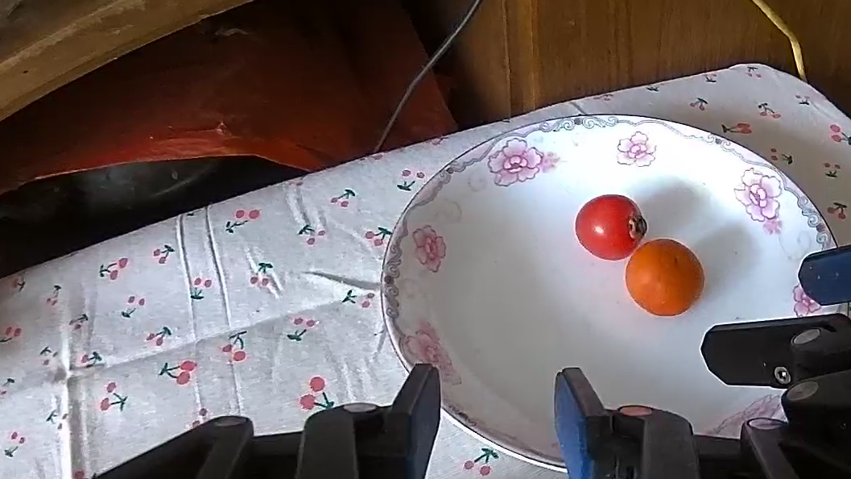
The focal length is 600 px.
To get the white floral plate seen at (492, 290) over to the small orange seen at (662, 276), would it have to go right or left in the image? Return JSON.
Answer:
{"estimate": "right"}
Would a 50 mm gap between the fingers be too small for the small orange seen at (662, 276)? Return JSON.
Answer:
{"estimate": false}
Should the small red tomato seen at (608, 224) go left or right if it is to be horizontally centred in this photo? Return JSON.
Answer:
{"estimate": "left"}
